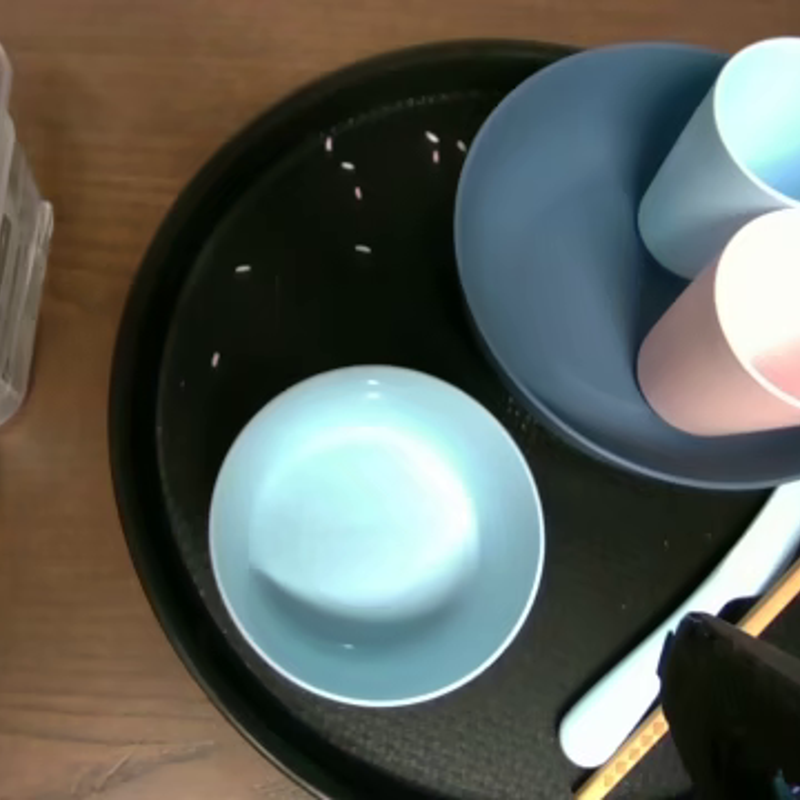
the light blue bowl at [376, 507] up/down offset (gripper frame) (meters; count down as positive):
0.100
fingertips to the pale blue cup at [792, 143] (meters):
0.320
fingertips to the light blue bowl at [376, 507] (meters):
0.207
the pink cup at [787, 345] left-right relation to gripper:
right
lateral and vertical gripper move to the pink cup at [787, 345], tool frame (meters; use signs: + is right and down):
0.177, 0.029
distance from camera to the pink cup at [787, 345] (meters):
0.273
